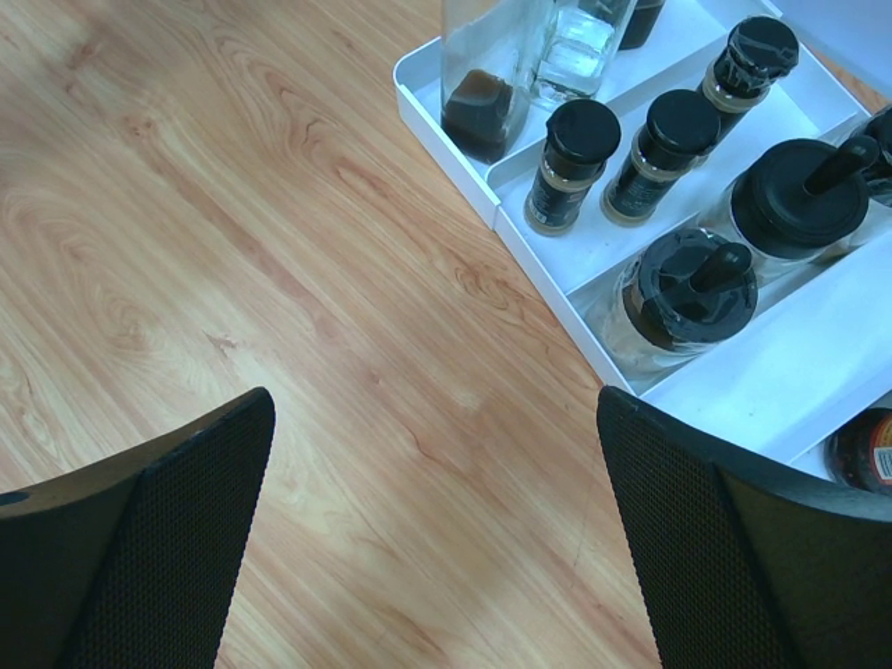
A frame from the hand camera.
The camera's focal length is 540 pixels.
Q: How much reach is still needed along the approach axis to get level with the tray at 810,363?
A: 144 mm forward.
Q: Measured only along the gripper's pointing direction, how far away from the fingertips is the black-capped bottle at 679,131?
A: It's 199 mm.
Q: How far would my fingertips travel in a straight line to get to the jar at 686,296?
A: It measures 177 mm.
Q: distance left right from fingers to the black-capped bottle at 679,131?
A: 135 mm right, roughly.
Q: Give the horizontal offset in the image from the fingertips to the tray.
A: Looks like 258 mm right.
